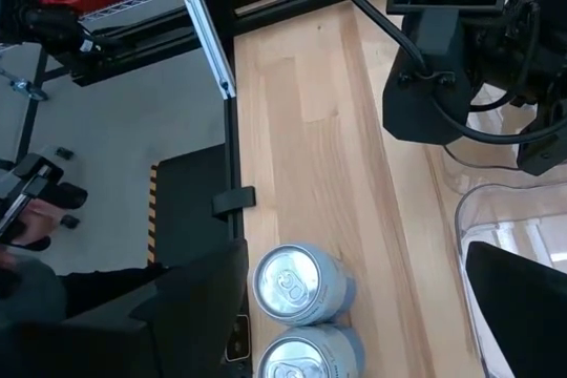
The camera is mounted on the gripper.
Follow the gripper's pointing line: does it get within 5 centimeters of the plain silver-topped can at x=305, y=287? no
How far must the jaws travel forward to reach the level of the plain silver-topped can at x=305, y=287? 114 millimeters more.
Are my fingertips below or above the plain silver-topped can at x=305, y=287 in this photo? The fingertips appear above the plain silver-topped can at x=305, y=287 in the photo.
